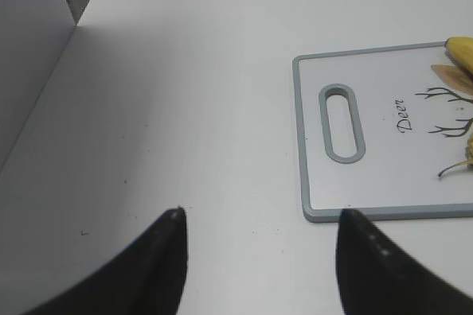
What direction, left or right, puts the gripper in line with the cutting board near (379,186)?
right
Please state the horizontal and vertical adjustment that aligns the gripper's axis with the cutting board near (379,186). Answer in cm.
right by 11.2, down by 10.0
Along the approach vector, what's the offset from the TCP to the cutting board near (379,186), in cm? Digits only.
22.3
